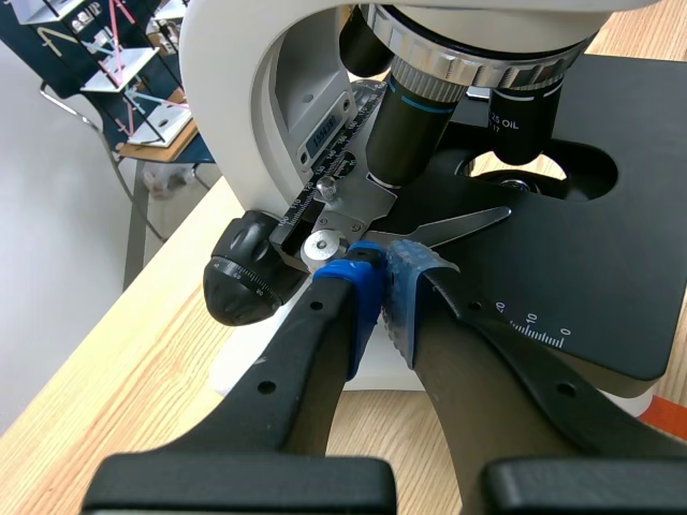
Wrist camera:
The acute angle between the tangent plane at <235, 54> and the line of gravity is 5 degrees.
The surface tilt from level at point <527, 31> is 82 degrees.
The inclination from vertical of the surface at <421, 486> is 90 degrees.
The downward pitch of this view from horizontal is 53 degrees.
